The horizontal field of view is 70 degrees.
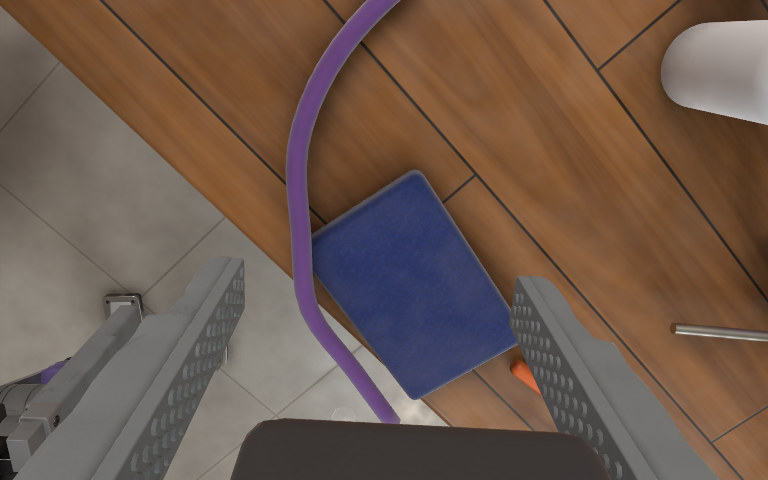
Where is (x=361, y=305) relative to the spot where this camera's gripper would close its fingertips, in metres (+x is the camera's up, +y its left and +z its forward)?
(-0.039, 0.018, 0.294)

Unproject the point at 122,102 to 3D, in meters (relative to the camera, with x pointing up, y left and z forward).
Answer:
(0.106, 0.202, 0.428)

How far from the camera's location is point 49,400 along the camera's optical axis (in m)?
0.249

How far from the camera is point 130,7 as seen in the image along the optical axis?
40.5 cm

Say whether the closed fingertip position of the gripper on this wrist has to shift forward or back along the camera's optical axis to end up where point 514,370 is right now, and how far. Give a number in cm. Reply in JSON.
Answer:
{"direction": "forward", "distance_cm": 33.4}

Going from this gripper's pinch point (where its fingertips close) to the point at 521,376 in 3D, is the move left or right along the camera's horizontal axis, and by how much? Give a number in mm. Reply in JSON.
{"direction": "right", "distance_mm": 126}

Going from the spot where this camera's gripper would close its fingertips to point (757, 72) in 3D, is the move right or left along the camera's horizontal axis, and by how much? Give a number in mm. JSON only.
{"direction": "right", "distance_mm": 215}

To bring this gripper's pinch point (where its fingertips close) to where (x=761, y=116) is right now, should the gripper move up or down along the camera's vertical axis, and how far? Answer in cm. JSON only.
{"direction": "up", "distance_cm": 8.9}

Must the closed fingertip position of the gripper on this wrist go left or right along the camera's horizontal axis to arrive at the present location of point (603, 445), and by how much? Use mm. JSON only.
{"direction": "right", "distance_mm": 42}

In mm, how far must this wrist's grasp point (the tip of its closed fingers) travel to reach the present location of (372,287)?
290

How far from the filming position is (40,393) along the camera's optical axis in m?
0.255

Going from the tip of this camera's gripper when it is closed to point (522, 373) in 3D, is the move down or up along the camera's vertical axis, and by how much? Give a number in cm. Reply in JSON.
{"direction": "down", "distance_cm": 10.5}

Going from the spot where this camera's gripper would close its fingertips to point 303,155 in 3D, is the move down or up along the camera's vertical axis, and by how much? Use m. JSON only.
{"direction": "up", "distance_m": 0.079}

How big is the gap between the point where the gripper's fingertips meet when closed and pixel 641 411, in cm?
8.2

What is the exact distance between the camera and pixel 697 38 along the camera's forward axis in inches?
15.21

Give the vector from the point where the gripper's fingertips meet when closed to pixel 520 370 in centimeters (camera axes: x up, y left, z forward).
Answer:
(-10.2, -12.5, 33.3)

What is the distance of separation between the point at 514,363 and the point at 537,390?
0.110 feet

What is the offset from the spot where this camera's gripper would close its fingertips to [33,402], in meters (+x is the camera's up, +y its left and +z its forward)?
(-0.057, 0.156, 0.081)
